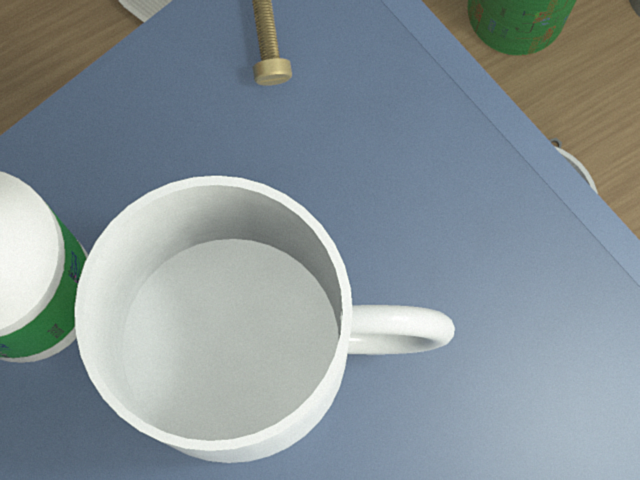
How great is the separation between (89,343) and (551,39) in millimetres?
645

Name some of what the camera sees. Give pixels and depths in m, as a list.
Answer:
- mug (228, 319): 0.539 m

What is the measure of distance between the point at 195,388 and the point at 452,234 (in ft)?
0.384

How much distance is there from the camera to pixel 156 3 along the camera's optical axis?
1.035m

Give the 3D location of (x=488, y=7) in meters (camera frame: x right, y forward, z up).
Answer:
(0.118, 0.976, 0.162)

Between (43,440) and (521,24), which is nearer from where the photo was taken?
(43,440)

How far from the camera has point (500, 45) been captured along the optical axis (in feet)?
3.351

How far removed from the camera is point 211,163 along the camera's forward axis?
0.555 m

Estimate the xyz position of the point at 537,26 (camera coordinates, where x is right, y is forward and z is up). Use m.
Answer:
(0.152, 0.974, 0.149)

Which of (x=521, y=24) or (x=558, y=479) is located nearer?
(x=558, y=479)

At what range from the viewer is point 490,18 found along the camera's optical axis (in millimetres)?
989

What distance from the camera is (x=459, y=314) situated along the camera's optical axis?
1.783 ft

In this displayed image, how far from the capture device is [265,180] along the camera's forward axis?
21.81 inches

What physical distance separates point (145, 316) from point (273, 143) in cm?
8.6

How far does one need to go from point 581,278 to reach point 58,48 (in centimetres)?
59.9

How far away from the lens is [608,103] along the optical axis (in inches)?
40.67

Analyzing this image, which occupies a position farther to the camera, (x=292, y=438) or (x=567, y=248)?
(x=567, y=248)

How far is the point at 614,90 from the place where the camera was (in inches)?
40.74
